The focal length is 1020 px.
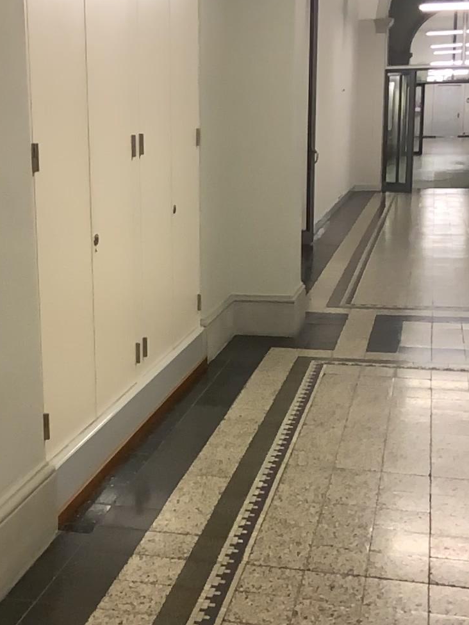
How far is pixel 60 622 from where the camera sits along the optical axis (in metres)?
3.07

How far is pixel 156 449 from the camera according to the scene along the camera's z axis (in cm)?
466

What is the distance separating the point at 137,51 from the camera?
4.66 meters

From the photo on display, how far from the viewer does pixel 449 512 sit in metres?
3.92

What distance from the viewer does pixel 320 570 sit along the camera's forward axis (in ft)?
11.3

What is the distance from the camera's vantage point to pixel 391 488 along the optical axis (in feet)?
13.7

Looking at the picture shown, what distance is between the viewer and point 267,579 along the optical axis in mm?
3381
